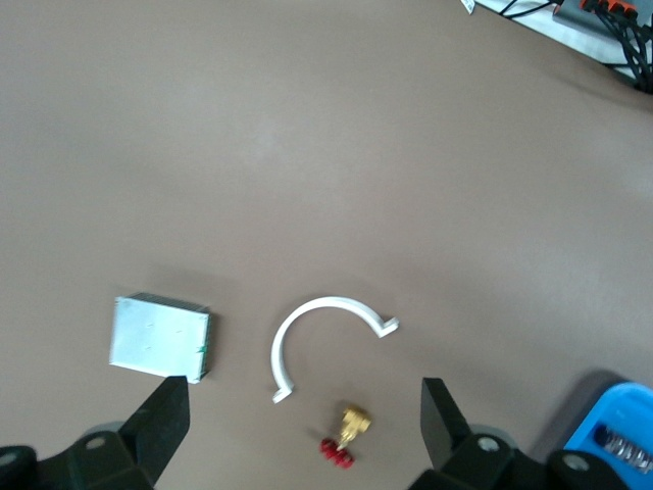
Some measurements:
Q1. What's the z-distance of the surface at (303, 395) from the camera? Use a full sentence.
A1. The estimated depth of the surface at (303, 395) from the camera is 56.3 cm.

Q2. At what distance from the camera does the surface at (177, 397) appear? Use a full sentence.
A2. Relative to the camera, the surface at (177, 397) sits at a depth of 14.0 cm.

Q3. What depth does the camera see the surface at (309, 371) at? Use a full sentence.
A3. Looking through the camera, the surface at (309, 371) is about 55.8 cm away.

Q4. Estimate the distance between the camera and the surface at (322, 229). Use a full sentence.
A4. The picture puts the surface at (322, 229) at a depth of 53.6 cm.

Q5. How far back from the lens is the surface at (280, 417)? Use a full sentence.
A5. In this image, the depth of the surface at (280, 417) is roughly 57.0 cm.

Q6. From this vantage point, how far off is the surface at (337, 255)? Use a full sentence.
A6. Seen from the camera, the surface at (337, 255) lies at a depth of 53.7 cm.

Q7. How far is the surface at (567, 373) from where the picture was taken? Use a full sentence.
A7. The surface at (567, 373) appears at a camera distance of 52.1 cm.

